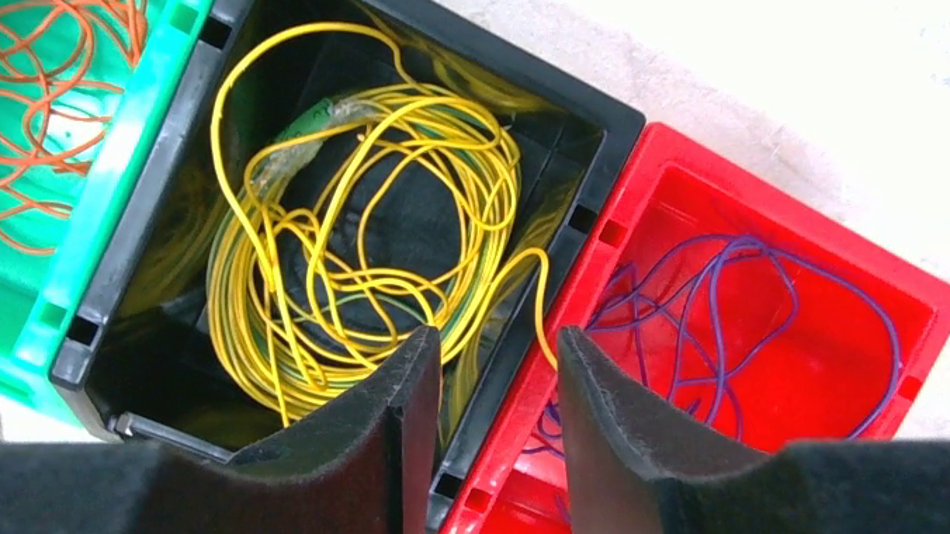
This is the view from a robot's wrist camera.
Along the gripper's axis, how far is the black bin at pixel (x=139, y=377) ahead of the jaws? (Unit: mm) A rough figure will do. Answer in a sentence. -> In the pointing direction, the distance still to close between the jaws and the black bin at pixel (x=139, y=377) is 21 millimetres.
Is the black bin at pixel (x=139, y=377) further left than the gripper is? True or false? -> true
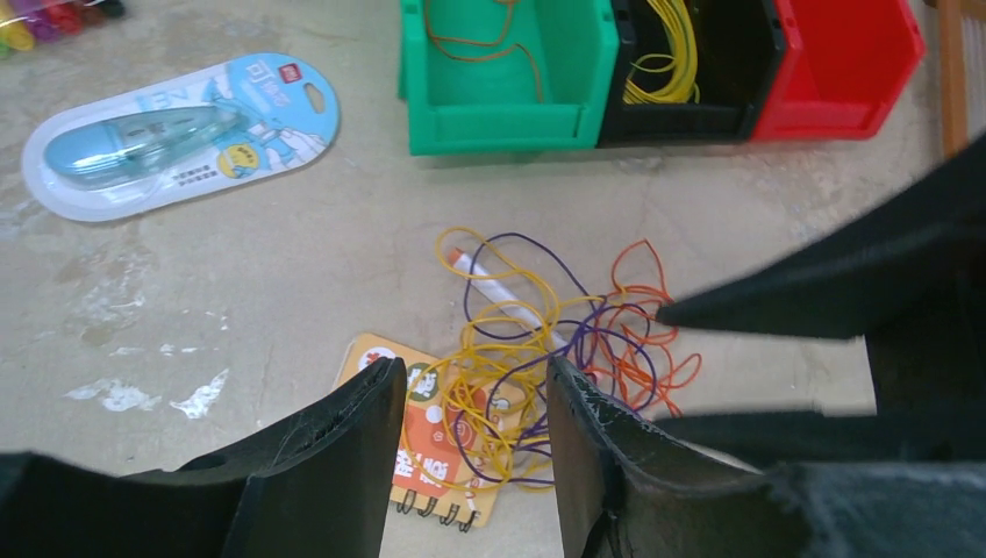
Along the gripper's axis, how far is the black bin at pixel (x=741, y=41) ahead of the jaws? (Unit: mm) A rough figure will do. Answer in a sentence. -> In the pointing direction, the distance still to close between the jaws and the black bin at pixel (x=741, y=41) is 275 millimetres.
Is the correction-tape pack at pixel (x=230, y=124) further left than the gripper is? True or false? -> true
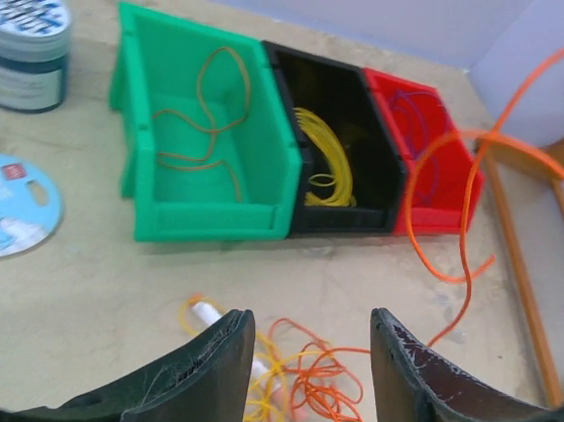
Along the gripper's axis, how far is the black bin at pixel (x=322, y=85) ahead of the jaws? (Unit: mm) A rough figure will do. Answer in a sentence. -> In the pointing direction, the distance still to close between the jaws and the black bin at pixel (x=322, y=85) is 354 millimetres.
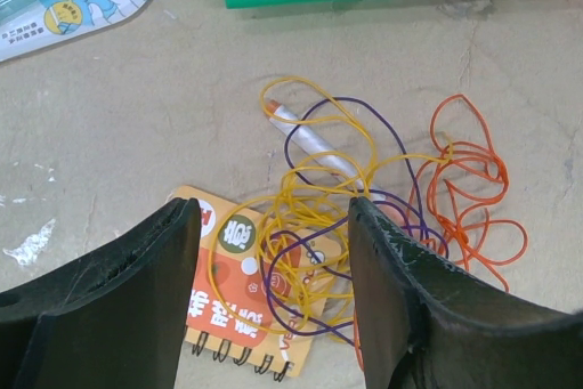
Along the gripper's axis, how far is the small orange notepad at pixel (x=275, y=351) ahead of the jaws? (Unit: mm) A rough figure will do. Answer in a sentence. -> In the pointing direction, the distance still to close between the jaws and the small orange notepad at pixel (x=275, y=351) is 10 millimetres.
